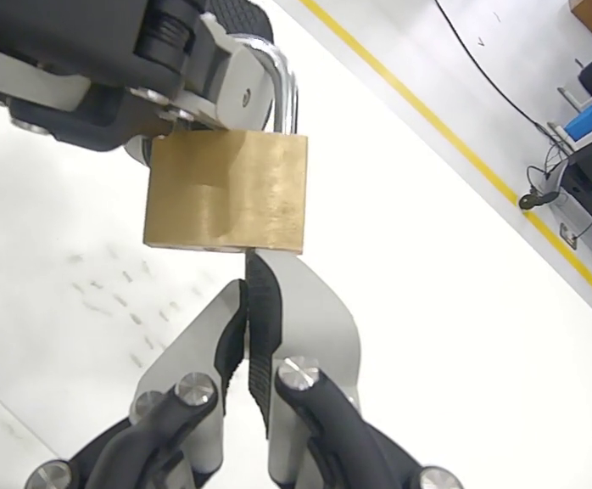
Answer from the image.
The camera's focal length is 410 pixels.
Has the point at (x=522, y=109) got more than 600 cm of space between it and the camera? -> no
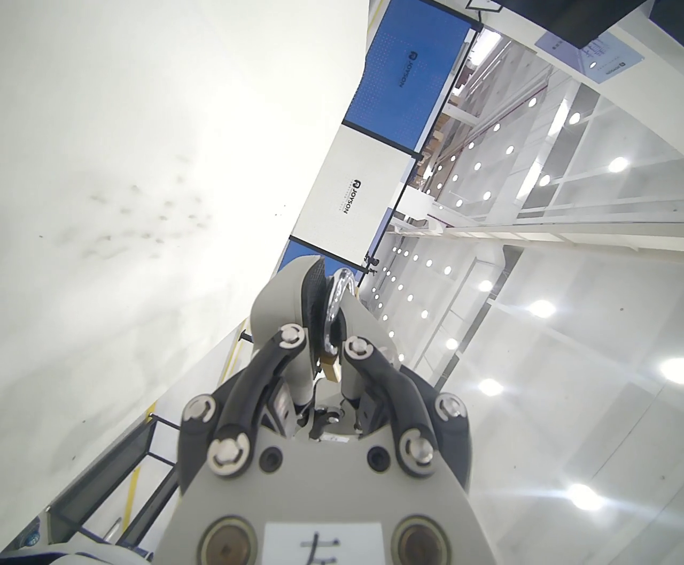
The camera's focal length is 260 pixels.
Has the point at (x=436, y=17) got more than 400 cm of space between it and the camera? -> no
